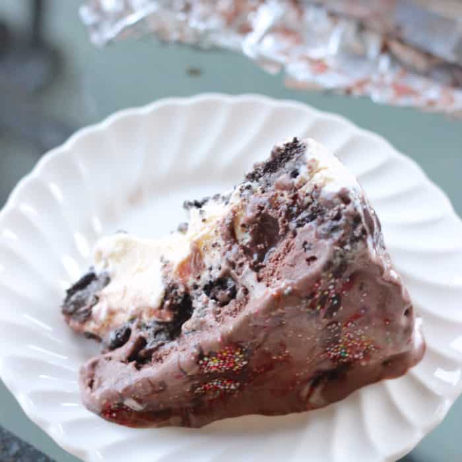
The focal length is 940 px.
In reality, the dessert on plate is 8 cm wide.
